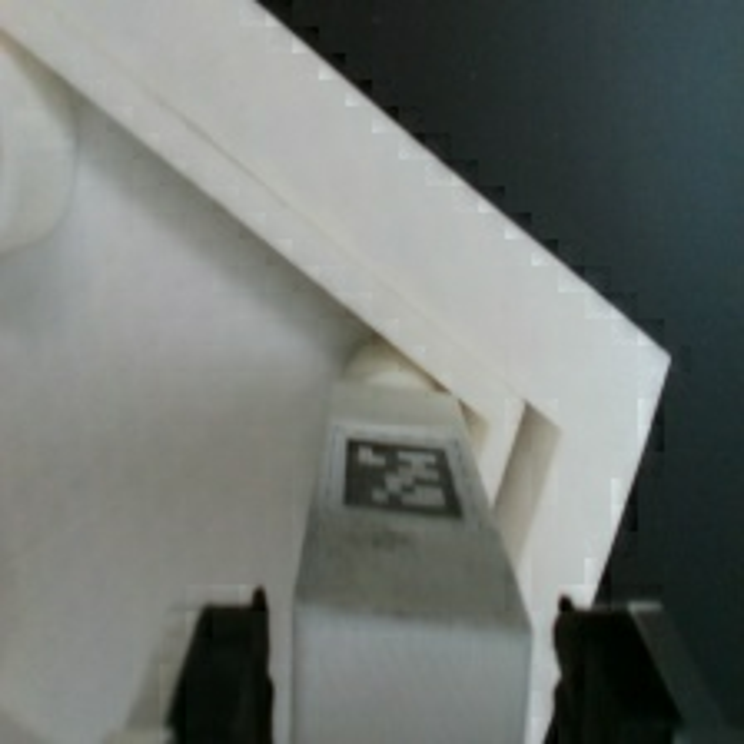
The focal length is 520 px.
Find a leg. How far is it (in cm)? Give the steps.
Location: (406, 533)
Edge pixels: (303, 561), (506, 561)
Apparent span = 506 - 303 = 203 px
Physical span ~ 2.7 cm
Distance from the camera = focal length * physical span / apparent span = 520 * 2.7 / 203 = 6.9 cm
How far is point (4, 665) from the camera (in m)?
0.170
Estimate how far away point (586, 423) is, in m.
0.128
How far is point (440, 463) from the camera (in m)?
0.091
